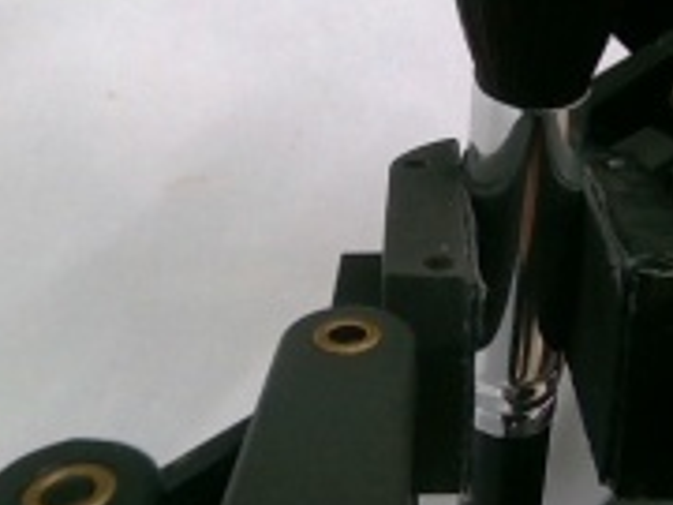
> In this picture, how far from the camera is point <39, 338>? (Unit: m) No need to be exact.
0.20 m
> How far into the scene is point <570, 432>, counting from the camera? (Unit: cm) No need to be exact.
28 cm
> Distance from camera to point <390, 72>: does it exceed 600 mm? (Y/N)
N
